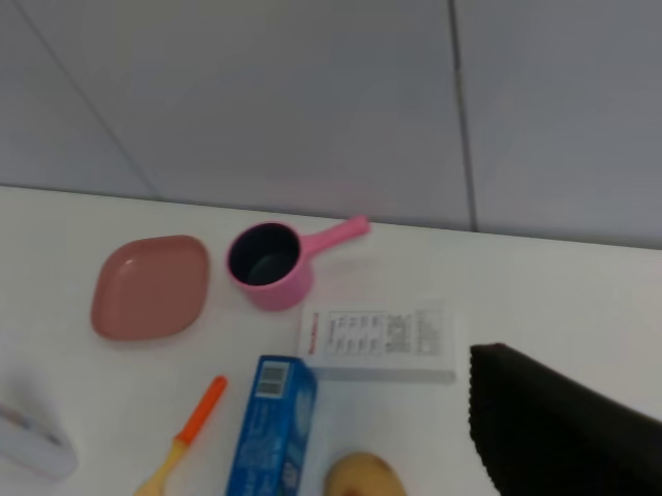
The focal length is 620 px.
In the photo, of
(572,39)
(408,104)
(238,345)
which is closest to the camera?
(572,39)

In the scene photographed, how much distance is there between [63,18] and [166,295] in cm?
32.2

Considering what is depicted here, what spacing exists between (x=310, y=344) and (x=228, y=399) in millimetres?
104

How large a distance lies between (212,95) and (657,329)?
48.1 cm

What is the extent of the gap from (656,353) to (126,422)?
52.4cm

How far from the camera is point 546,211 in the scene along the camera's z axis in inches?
25.95

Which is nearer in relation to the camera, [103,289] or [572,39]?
[572,39]

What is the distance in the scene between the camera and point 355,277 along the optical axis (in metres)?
0.704

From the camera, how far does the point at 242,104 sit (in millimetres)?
618

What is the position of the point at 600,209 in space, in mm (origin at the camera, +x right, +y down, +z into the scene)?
(272, -43, 629)

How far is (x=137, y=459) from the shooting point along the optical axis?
62.6cm

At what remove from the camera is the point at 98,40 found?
0.590 meters

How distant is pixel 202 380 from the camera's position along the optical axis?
66.3 centimetres

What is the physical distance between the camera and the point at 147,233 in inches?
32.46

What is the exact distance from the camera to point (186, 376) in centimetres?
67.1

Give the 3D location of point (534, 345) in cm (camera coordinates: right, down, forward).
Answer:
(20.0, 9.1, 60.9)

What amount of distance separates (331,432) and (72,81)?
44.8 cm

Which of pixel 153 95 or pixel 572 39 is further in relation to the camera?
pixel 153 95

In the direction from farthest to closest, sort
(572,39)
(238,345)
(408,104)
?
(238,345)
(408,104)
(572,39)

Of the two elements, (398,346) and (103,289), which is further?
(103,289)

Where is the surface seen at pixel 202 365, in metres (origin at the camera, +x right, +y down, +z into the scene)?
(-0.137, 0.123, 0.675)

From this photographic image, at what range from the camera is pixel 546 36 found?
18.23 inches

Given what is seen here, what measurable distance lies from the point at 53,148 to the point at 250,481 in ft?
1.715
